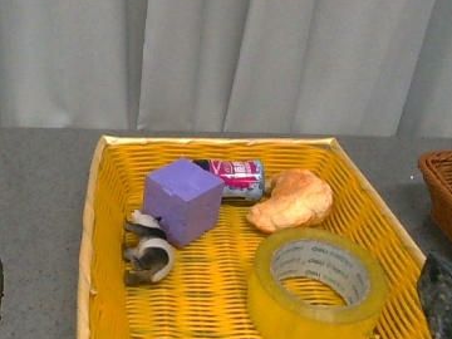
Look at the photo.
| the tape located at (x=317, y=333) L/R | Right |
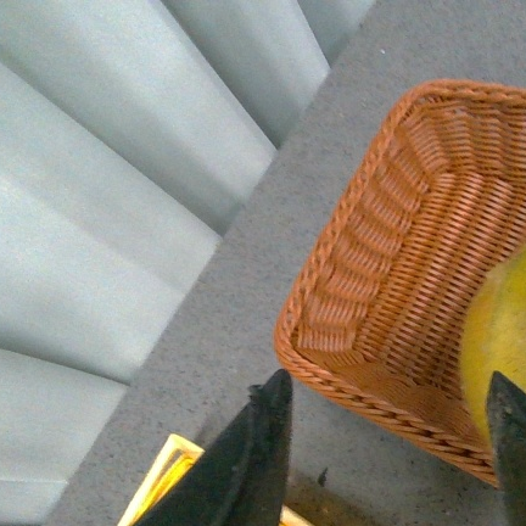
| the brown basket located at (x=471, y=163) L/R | Right |
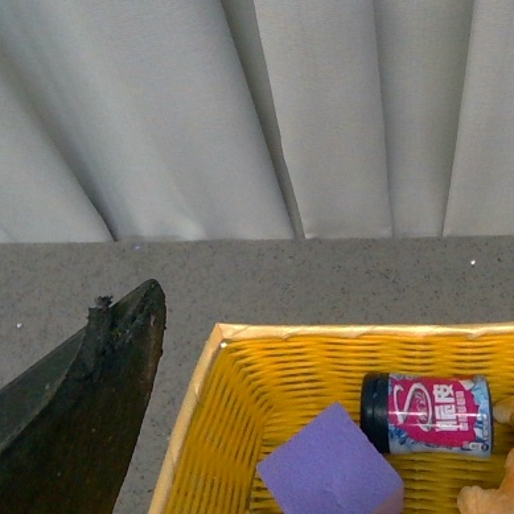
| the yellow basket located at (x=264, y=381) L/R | Left |
